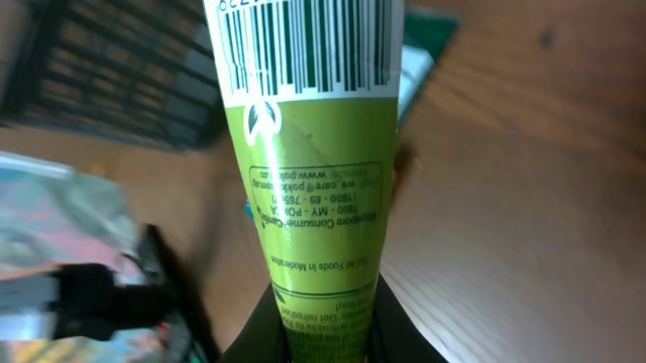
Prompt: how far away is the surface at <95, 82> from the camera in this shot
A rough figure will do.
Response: 0.40 m from the camera.

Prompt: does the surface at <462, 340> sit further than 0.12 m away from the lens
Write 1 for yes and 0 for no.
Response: 1

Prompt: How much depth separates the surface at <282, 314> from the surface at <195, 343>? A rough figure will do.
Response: 0.36 m.

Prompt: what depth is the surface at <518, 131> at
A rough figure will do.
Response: The camera is 0.25 m from the surface at <518, 131>.

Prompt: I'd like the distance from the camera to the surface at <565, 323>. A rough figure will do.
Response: Estimated at 0.21 m.

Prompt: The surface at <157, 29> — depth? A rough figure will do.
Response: The surface at <157, 29> sits about 0.42 m away.

